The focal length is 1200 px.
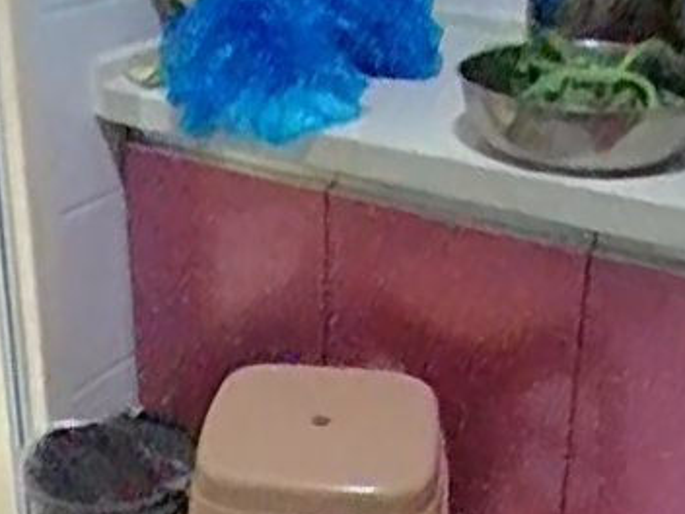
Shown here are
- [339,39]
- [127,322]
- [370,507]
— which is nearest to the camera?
[370,507]

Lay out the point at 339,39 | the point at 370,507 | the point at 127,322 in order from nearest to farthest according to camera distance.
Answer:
the point at 370,507 → the point at 339,39 → the point at 127,322

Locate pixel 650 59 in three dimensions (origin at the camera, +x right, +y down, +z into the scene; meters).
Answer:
(0.366, -0.236, 1.458)

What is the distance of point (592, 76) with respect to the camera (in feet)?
4.541

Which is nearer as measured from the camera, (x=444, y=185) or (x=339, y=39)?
(x=444, y=185)

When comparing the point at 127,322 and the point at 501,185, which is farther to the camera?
the point at 127,322

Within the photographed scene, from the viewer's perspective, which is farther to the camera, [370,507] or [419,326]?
[419,326]

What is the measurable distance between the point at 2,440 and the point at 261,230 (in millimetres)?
534

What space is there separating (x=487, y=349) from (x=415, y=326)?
0.106 m

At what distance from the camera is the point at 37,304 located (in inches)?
66.22

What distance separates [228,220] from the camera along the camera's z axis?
1.668m

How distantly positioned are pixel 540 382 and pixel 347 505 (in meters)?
0.302

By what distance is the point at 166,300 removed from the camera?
1.737 m

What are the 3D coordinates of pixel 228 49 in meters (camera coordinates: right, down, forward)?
(-0.147, -0.268, 1.544)

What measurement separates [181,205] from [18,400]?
0.378 meters

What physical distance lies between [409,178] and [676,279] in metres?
0.319

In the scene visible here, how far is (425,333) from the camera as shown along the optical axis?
1655 millimetres

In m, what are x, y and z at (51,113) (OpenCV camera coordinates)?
(-0.408, -0.201, 1.660)

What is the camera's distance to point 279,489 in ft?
4.868

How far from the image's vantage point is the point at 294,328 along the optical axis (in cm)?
166.0

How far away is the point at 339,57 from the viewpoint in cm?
154.9

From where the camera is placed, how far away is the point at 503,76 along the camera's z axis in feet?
5.130

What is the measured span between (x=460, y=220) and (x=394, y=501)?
34.0 centimetres
